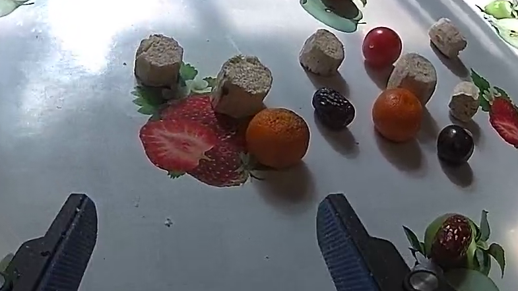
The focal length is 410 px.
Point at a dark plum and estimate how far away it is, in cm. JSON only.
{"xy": [455, 144], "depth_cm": 21.9}
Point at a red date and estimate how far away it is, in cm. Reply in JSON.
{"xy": [455, 231], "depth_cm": 17.2}
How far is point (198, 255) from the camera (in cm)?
16.7
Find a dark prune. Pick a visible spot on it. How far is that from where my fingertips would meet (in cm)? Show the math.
Where the fingertips would meet: at (206, 198), depth ≈ 13.1 cm
Dark prune: at (332, 106), depth ≈ 22.4 cm
Forward = object depth - fingertip depth = 22.4 - 13.1 = 9.3 cm
Right of the fingertips ≈ 7.1 cm
Down from the fingertips ≈ -2.7 cm
Distance = √(forward² + right² + down²) = √(9.3² + 7.1² + (-2.7)²) = 12.0 cm
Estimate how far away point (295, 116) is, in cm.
20.0
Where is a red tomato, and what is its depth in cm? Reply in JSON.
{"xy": [382, 45], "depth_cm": 26.7}
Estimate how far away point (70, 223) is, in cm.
9.7
